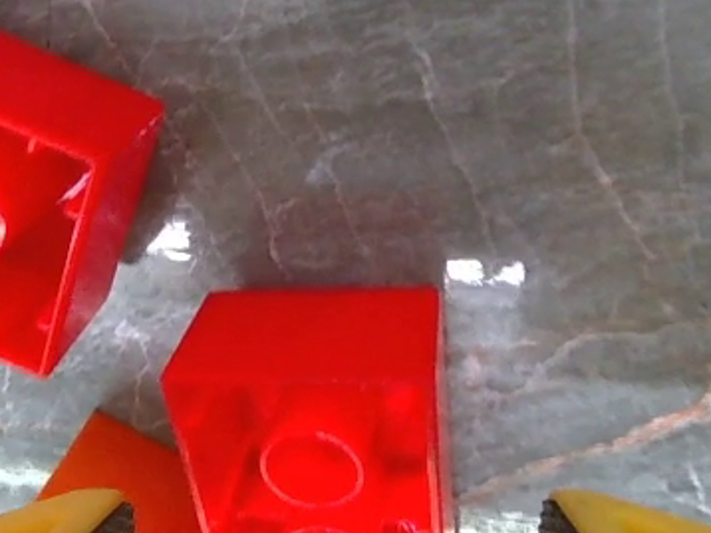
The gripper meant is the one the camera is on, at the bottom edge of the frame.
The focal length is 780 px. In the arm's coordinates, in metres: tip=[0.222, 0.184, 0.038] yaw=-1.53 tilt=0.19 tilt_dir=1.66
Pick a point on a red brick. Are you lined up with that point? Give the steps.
Red brick: at (324, 498)
Spot straight below the gripper: (339, 504)
Offset right in the picture ≈ -0.002 m
Offset up in the picture ≈ 0.001 m
Picture right, in the arm's axes = (cos(yaw), sin(yaw)) = (cos(-1.53), sin(-1.53)) = (0.041, -0.999)
Picture up, in the arm's axes = (-sin(yaw), cos(yaw)) = (0.999, 0.041)
Move = offset right · picture right + offset up · picture up = -0.002 · (0.041, -0.999) + 0.001 · (0.999, 0.041) = (0.001, 0.002) m
Goal = tip + move = (0.222, 0.184) + (0.001, 0.002) = (0.223, 0.186) m
Distance to move = √(0.001² + 0.002²) = 0.002 m
Lined up (within 0.02 m)? 0.002 < 0.02, so yes
